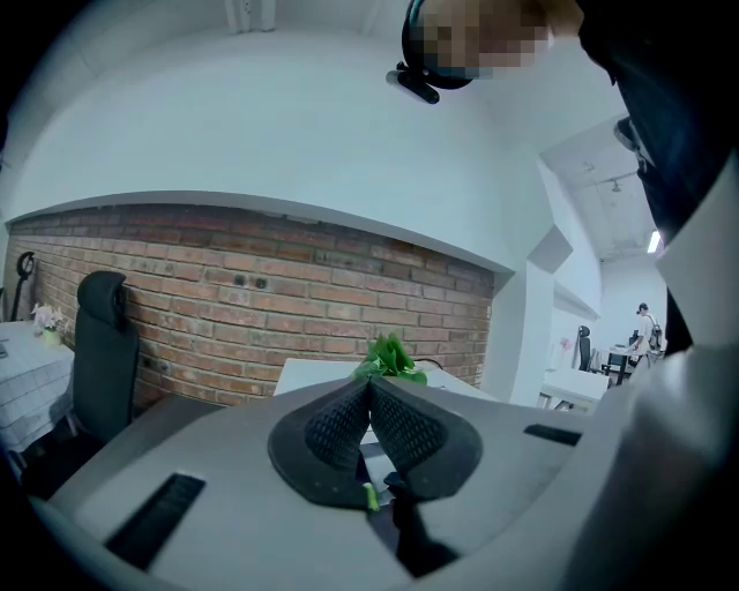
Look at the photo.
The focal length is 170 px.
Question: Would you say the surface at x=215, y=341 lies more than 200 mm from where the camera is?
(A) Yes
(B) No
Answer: (A)

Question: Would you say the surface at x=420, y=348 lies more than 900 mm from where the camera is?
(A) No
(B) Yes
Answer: (A)

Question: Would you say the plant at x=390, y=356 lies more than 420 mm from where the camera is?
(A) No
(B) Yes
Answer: (A)

